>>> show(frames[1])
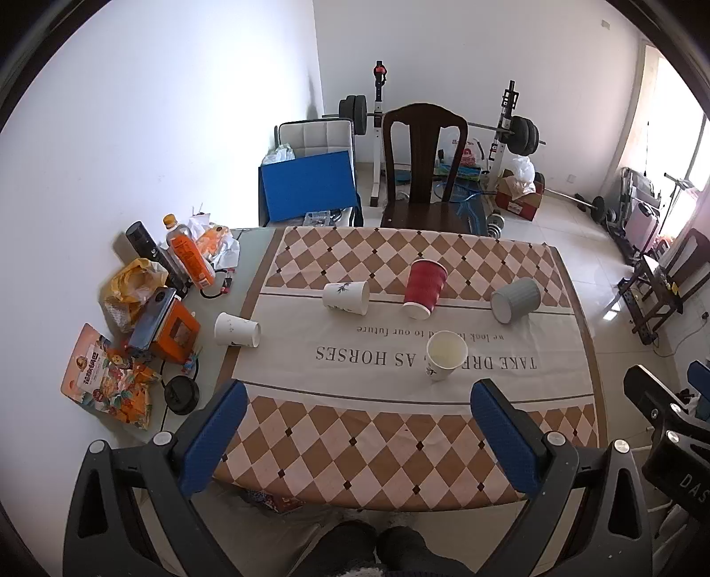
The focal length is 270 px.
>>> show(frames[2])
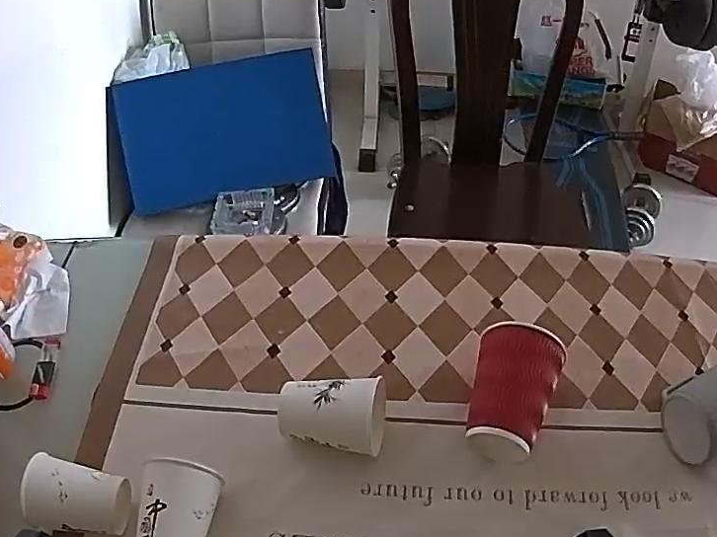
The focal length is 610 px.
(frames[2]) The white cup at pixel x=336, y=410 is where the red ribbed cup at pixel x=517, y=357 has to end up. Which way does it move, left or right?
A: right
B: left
B

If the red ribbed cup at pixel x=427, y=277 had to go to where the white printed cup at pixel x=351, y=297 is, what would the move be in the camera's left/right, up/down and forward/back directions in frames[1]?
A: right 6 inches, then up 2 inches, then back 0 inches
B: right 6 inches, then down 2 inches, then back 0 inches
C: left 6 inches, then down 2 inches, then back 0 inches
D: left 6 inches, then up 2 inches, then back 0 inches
C

